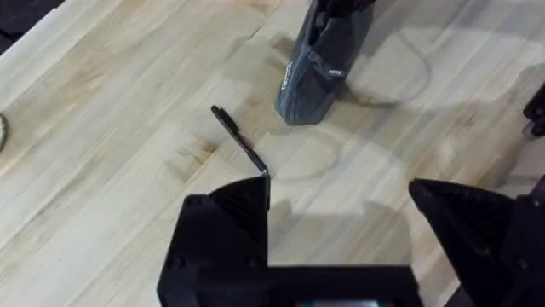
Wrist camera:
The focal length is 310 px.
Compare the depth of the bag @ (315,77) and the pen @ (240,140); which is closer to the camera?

bag

